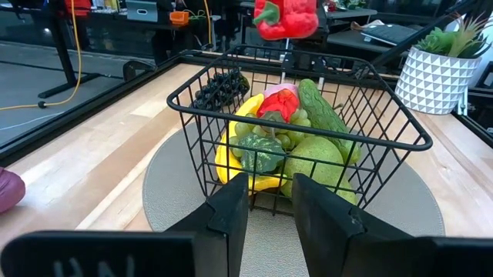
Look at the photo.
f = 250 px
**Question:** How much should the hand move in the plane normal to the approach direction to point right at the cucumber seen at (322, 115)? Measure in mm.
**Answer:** right by 85 mm; down by 25 mm

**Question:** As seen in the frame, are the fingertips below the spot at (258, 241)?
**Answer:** no

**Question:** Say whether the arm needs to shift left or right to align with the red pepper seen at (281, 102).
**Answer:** right

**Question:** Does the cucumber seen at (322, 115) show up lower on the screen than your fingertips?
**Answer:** no

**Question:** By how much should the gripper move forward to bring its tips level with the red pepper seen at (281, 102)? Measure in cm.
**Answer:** ~21.7 cm

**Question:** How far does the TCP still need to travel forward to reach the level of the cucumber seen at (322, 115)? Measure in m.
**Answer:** ~0.222 m

